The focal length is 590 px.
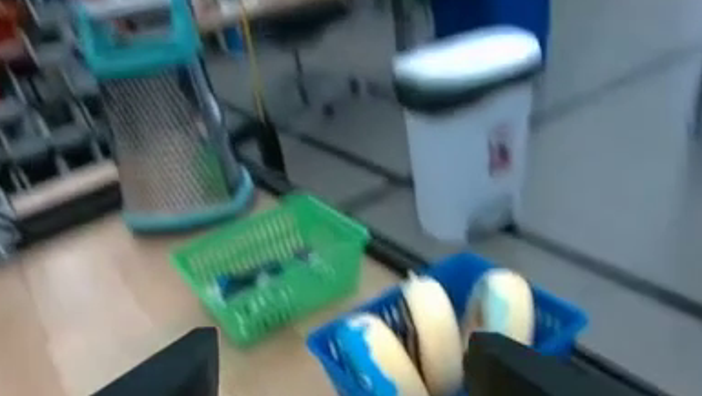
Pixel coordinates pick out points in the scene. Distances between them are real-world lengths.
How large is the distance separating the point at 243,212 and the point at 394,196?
5.522ft

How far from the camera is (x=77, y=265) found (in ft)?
2.060

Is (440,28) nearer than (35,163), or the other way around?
(35,163)

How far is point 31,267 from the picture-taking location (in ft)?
2.099

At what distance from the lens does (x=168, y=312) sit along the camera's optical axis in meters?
0.535

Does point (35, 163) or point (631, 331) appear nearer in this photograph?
point (631, 331)

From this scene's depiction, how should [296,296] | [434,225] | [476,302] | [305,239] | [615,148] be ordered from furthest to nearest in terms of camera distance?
1. [615,148]
2. [434,225]
3. [305,239]
4. [296,296]
5. [476,302]

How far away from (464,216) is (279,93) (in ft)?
6.130

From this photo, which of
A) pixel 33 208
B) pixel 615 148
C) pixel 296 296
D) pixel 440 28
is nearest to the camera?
pixel 296 296

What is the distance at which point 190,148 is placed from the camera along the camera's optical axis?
637mm

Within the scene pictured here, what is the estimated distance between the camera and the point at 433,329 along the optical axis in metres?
0.367

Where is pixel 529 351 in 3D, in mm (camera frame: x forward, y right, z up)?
(94, 28, -24)

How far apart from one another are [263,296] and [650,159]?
229.0cm

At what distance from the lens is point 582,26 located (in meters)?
4.069

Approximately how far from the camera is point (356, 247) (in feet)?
1.658

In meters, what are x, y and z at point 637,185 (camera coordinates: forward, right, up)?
(2.253, 1.019, 0.039)

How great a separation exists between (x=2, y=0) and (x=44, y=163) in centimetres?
57.5

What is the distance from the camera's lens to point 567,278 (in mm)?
1822

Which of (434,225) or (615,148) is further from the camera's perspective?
(615,148)

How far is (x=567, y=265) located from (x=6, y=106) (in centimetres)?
196.9

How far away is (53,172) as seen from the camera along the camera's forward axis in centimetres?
215.4

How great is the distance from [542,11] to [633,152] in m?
1.081

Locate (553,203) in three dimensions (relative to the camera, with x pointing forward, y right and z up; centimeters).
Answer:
(221.2, 71.6, -2.6)
